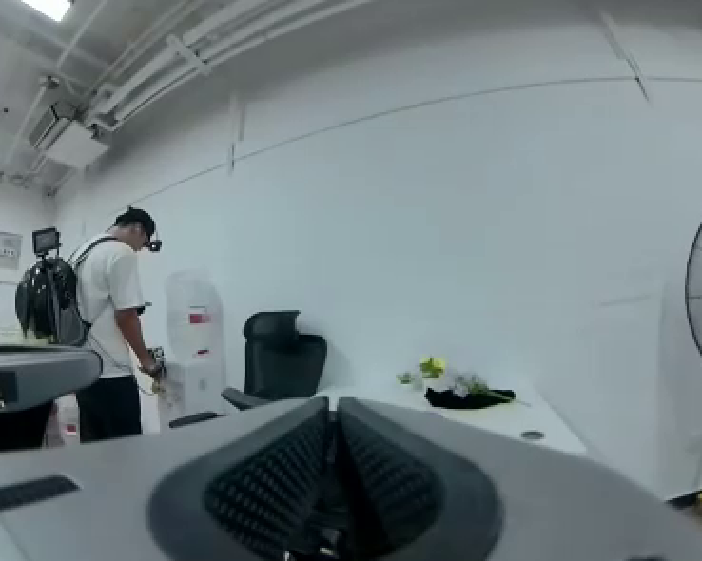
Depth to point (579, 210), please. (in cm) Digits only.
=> 105.3
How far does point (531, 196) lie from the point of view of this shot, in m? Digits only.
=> 1.132
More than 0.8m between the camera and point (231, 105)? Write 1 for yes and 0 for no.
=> 1
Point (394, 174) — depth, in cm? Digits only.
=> 136.6
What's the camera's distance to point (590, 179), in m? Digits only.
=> 1.034
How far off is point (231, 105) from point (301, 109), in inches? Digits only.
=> 28.2
